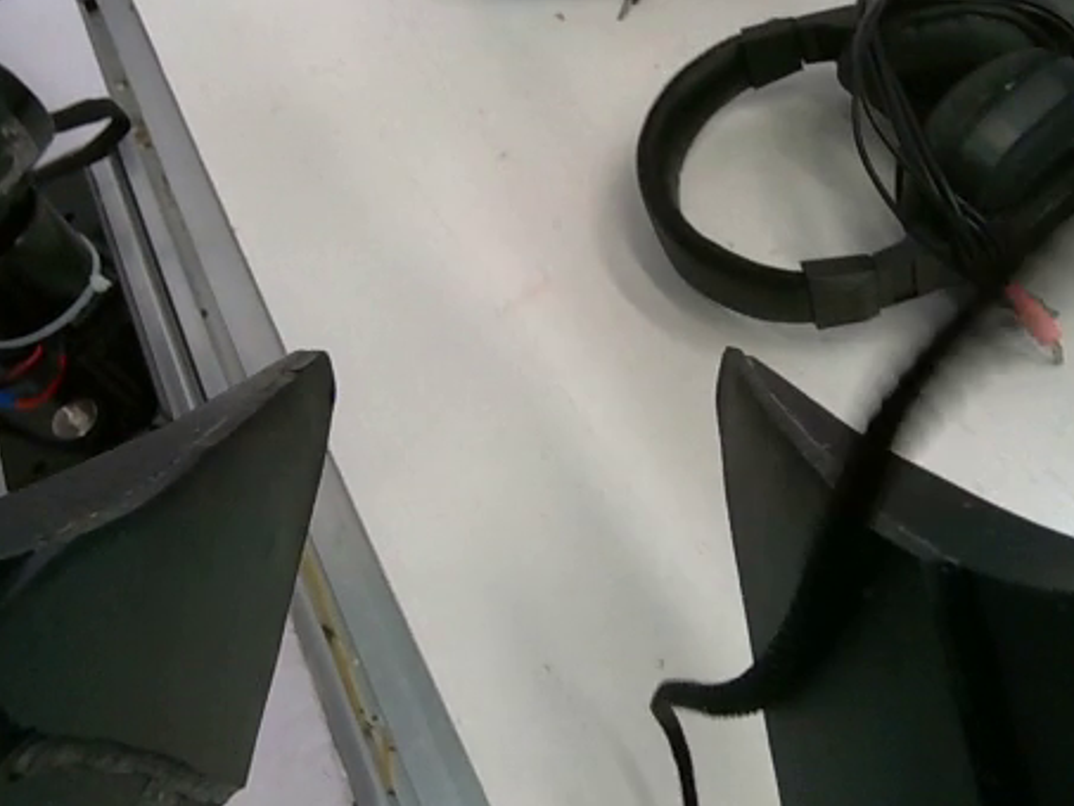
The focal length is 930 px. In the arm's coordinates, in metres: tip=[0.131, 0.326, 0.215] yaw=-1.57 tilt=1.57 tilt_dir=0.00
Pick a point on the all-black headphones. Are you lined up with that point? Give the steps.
All-black headphones: at (977, 84)
Where the gripper would land if lowered vertically: (641, 706)
Gap right in the picture ≈ 0.140 m
Gap up in the picture ≈ 0.188 m
Picture right, in the arm's axes = (cos(yaw), sin(yaw)) = (cos(-1.57), sin(-1.57)) = (0.001, -1.000)
Picture up, in the arm's axes = (-sin(yaw), cos(yaw)) = (1.000, 0.001)
Move = gap right × picture right + gap up × picture up = 0.140 × (0.001, -1.000) + 0.188 × (1.000, 0.001) = (0.188, -0.140) m
Goal = tip + move = (0.131, 0.326) + (0.188, -0.140) = (0.319, 0.186) m
Distance to move = √(0.188² + (-0.140)²) = 0.234 m
Lined up (within 0.02 m)? 0.234 ≥ 0.02, so no
